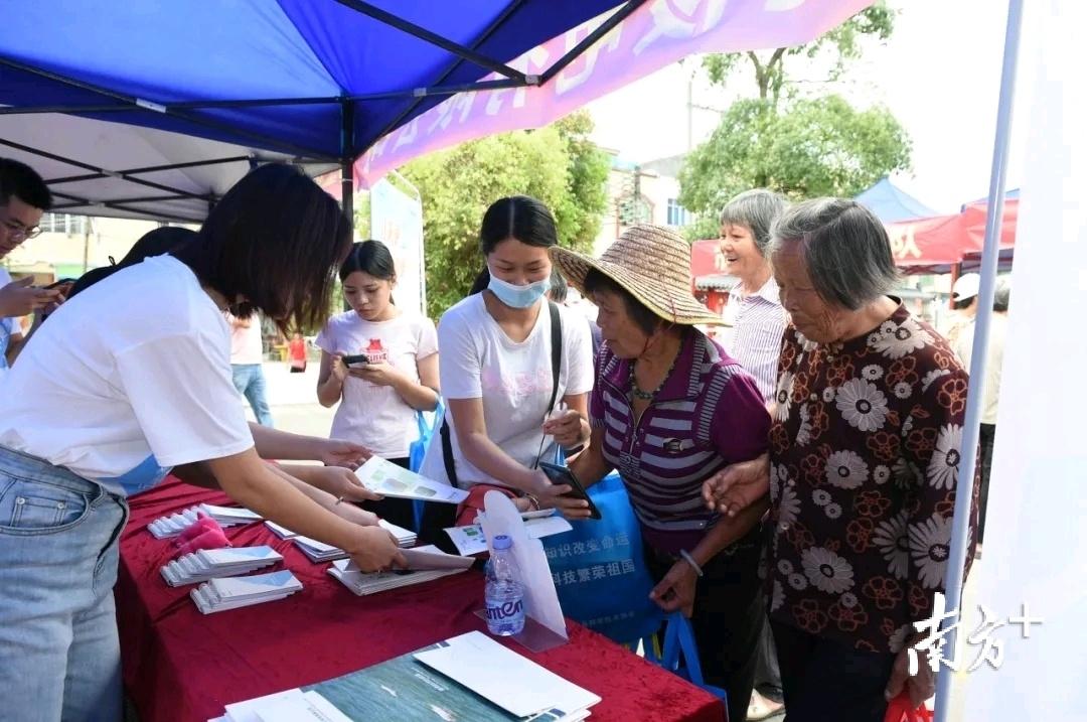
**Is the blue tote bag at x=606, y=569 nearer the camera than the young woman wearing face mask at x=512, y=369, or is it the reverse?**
The blue tote bag.

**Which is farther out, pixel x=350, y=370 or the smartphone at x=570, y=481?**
Pixel x=350, y=370.

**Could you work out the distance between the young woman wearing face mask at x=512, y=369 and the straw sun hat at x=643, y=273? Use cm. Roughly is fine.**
48 cm.

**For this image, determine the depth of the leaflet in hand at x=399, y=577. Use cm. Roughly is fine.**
160 cm.

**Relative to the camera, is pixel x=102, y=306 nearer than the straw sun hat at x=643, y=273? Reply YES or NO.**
YES.

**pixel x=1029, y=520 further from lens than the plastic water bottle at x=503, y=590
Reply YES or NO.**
NO.

